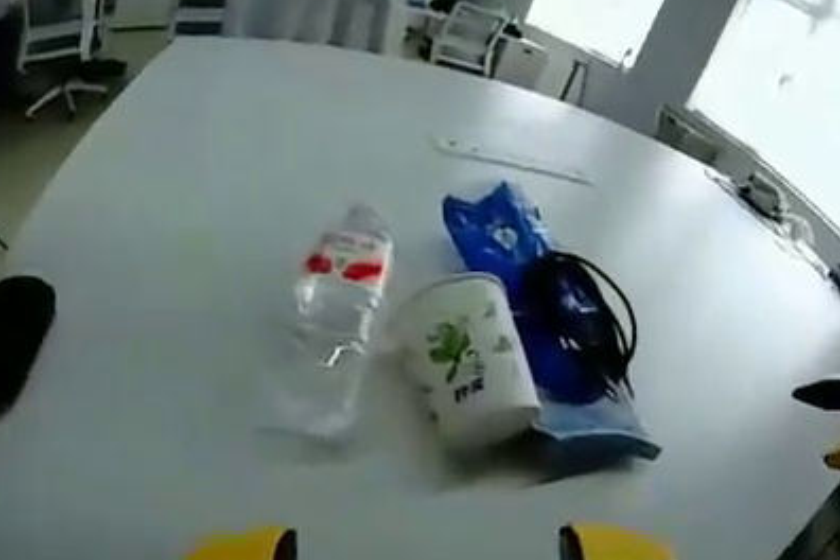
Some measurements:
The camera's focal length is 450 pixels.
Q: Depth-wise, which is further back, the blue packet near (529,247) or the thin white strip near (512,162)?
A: The thin white strip.
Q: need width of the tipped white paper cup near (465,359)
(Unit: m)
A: 0.060 meters.
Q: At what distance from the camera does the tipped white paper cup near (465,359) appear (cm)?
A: 22.3 centimeters.
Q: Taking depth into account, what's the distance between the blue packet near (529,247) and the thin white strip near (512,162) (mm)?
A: 306 millimeters.
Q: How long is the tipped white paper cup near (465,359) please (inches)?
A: 3.6 inches.
